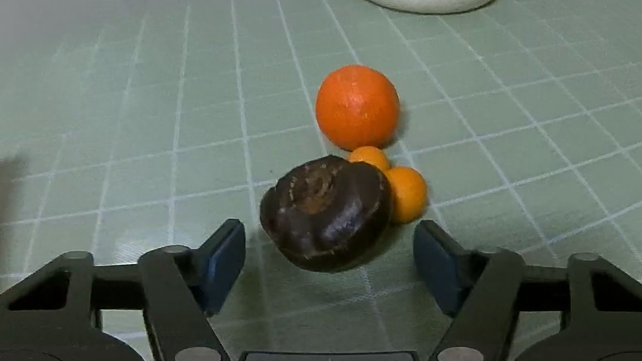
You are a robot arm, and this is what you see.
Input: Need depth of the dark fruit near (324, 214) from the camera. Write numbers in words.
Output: fifteen centimetres
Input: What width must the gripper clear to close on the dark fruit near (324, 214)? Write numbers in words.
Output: five centimetres
